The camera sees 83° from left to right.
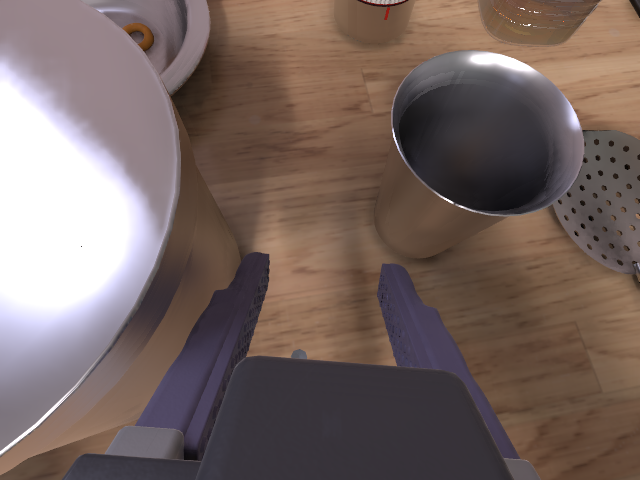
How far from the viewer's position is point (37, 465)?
0.613 feet

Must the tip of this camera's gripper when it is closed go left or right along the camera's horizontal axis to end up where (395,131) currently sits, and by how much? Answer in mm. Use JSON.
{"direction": "right", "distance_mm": 28}

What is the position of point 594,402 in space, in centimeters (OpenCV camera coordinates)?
(15.9, 9.4, 21.0)

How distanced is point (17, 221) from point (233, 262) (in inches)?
4.13

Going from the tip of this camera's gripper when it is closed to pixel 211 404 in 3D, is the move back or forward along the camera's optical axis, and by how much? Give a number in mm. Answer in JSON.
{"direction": "back", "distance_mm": 87}

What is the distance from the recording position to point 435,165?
0.226 metres

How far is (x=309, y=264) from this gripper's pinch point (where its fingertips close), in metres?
0.061

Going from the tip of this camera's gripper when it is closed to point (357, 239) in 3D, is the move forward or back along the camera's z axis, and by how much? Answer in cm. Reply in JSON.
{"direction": "forward", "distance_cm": 6.7}

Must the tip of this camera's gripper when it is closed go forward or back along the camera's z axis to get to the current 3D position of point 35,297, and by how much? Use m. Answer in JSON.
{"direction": "back", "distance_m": 0.083}

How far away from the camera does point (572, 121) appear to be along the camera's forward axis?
149mm

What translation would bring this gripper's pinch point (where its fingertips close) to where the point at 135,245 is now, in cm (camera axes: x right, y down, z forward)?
(-4.8, -1.5, -7.8)

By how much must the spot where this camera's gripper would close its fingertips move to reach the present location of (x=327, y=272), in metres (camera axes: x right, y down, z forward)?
(0.003, 0.004, 0.059)

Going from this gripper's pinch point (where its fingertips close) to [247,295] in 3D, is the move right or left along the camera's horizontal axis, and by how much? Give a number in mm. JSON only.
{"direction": "left", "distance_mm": 28}

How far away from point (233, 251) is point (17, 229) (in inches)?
4.29

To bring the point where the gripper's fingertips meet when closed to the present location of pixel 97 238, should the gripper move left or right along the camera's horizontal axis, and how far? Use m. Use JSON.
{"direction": "left", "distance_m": 0.057}

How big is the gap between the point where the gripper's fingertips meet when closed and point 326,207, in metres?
0.082

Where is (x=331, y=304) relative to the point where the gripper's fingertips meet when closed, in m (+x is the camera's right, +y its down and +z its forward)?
(0.005, 0.023, 0.053)

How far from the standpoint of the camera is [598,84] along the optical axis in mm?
286

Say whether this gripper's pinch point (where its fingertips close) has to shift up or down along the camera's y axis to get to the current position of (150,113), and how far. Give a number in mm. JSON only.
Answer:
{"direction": "up", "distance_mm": 52}

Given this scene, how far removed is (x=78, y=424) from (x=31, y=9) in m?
0.127
